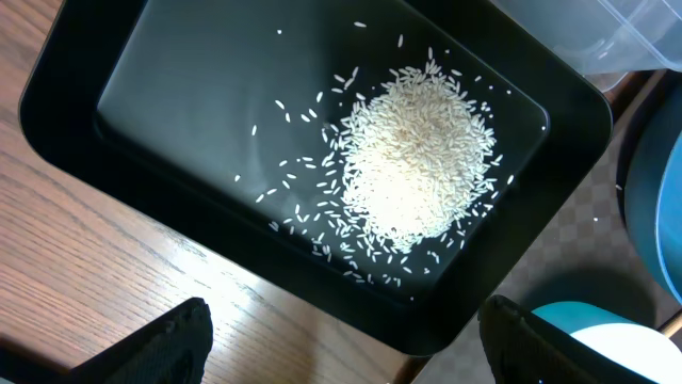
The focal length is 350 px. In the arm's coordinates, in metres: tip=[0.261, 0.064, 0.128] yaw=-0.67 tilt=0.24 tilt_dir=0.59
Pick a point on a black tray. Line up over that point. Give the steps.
Black tray: at (150, 138)
Where the gripper would land: (327, 198)
Error right in the picture ≈ -0.109 m
Error up in the picture ≈ 0.039 m
Picture right, in the arm's axes = (cos(yaw), sin(yaw)) = (cos(-0.67), sin(-0.67)) = (0.784, -0.621)
Picture up, in the arm's axes = (-sin(yaw), cos(yaw)) = (0.621, 0.784)
Move = error right · picture right + error up · picture up = -0.109 · (0.784, -0.621) + 0.039 · (0.621, 0.784) = (-0.061, 0.098) m
Target = tip + move = (0.261, 0.064) + (-0.061, 0.098) = (0.200, 0.162) m
Length of the move = √((-0.061)² + 0.098²) = 0.115 m
Lined up before the move (within 0.02 m)? 0.115 ≥ 0.02, so no
